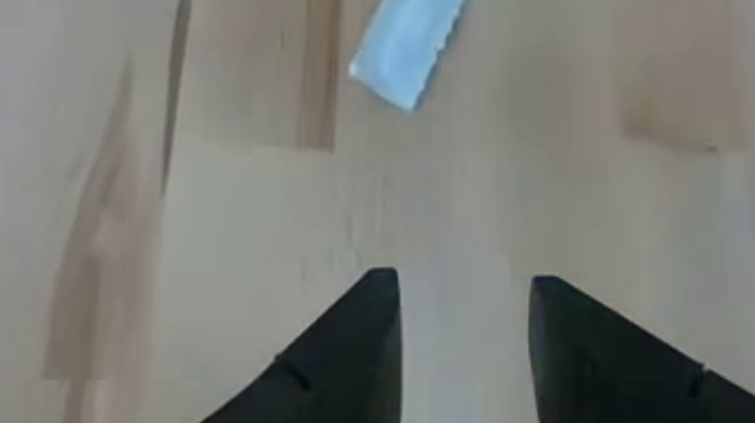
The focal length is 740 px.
For the arm to point straight at the small pale narrow packet, its up/down shift in the gripper's own frame is 25 mm up.
With respect to the gripper tips, the lateral displacement of the small pale narrow packet is 7 mm to the left.
The camera sees the small pale narrow packet at a depth of 227 mm.
